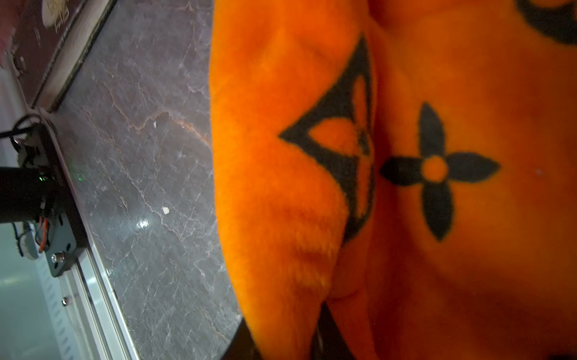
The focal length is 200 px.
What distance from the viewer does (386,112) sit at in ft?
0.334

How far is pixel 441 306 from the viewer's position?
9.6 cm

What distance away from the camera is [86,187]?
24.8 cm

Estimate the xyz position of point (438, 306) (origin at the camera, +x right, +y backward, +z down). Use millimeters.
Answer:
(74, -97, 58)

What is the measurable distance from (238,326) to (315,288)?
0.028 meters

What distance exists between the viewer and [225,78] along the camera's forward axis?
2.92 inches

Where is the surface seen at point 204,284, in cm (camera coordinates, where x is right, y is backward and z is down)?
(-6.8, -17.1, 8.4)

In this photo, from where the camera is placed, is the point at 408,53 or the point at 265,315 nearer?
the point at 265,315

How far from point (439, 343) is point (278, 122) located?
12.1 cm

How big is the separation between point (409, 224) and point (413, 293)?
0.106 feet

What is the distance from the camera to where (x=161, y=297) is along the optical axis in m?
0.190

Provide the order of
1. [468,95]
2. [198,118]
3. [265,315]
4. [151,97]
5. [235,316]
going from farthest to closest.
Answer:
[151,97] → [198,118] → [235,316] → [468,95] → [265,315]

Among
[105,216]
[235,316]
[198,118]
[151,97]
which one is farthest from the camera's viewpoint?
[105,216]

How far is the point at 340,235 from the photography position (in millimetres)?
71

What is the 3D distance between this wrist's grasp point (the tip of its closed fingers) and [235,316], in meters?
0.090

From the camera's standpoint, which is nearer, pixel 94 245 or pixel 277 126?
pixel 277 126

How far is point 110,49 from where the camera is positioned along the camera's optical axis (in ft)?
0.781

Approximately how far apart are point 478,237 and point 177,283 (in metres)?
0.216

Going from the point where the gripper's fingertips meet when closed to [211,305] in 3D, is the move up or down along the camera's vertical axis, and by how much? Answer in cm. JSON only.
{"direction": "down", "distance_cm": 4.8}

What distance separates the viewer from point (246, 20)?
0.075 meters

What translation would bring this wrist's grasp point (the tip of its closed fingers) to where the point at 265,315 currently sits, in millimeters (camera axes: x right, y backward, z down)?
(-7, 35, -12)

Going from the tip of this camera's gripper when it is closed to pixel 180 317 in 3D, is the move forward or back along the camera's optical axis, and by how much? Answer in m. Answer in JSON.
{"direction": "forward", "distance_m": 0.085}

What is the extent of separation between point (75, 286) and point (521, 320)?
395 millimetres

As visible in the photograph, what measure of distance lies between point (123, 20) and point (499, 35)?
0.331 metres

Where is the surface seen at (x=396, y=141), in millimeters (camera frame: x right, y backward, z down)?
(56, -101, -17)

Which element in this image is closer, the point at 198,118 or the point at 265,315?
the point at 265,315

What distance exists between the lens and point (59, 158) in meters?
0.276
